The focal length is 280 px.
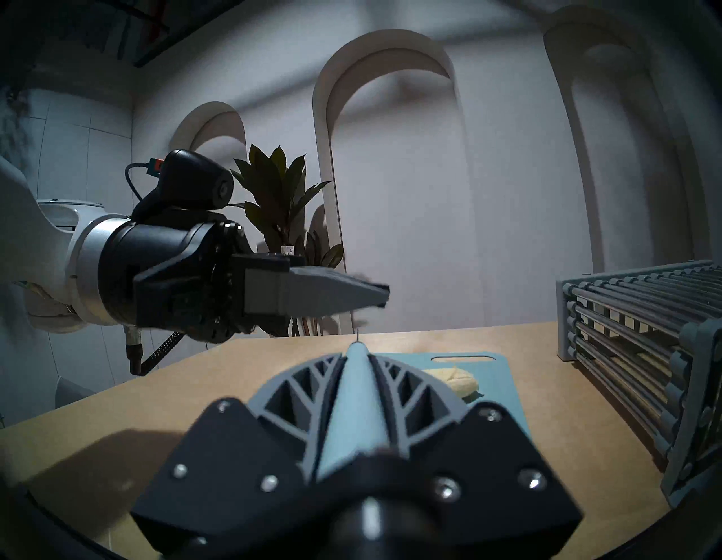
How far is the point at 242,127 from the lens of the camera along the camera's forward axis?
187.8 cm

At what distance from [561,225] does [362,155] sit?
114.4cm

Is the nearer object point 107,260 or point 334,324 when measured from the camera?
point 107,260

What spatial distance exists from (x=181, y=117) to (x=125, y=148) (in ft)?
2.103

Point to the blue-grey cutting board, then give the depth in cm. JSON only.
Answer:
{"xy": [500, 375], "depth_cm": 26.9}

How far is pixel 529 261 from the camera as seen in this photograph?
123.0cm

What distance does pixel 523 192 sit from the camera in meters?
1.212

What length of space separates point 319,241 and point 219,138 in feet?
4.159

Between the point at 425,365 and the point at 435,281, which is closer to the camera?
the point at 425,365

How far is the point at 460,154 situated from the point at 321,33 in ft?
3.694

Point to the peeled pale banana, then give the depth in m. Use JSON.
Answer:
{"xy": [459, 381], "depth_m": 0.225}

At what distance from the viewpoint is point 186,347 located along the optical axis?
6.941 feet

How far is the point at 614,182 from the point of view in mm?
1206

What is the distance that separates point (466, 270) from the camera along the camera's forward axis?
1.503 meters

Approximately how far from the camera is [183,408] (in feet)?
0.935

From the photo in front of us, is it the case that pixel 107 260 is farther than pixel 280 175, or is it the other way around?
pixel 280 175

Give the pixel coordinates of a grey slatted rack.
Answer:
[641,344]

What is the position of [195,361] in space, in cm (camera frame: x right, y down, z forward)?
(-29.3, 14.5, 47.1)

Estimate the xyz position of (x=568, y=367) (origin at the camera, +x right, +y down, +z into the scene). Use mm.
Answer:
(216, 89, 253)

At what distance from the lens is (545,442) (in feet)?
0.522
